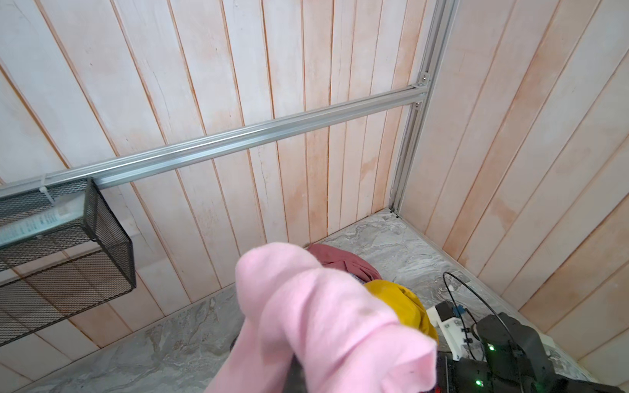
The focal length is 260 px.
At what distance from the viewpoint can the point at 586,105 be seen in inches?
17.81

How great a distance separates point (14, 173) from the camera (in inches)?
14.47

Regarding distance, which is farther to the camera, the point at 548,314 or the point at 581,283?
the point at 548,314

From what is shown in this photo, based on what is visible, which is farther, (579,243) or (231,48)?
(579,243)

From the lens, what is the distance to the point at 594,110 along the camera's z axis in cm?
44.6

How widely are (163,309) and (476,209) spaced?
83.9 cm

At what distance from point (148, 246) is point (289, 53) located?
0.452 meters

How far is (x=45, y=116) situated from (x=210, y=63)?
230 millimetres

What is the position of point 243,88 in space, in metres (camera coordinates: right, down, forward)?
(-0.127, -0.181, 0.472)

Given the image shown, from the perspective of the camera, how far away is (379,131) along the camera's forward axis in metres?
0.718

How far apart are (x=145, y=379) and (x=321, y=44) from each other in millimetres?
717

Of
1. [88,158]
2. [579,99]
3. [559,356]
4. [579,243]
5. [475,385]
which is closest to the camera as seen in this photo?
[475,385]

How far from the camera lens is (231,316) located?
0.610 meters

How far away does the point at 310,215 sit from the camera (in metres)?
0.740

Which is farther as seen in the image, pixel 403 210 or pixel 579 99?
pixel 403 210

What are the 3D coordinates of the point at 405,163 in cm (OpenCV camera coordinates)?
(29.3, -9.6, 82.3)

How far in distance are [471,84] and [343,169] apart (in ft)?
1.161

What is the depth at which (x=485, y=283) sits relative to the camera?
0.730 meters

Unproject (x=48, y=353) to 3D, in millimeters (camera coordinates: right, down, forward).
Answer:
(-540, 298, 515)

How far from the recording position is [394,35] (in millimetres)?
576

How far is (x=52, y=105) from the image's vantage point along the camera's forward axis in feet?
1.165

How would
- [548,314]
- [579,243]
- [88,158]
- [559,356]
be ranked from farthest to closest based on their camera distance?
[548,314], [559,356], [579,243], [88,158]

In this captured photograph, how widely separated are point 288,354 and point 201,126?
46.1cm
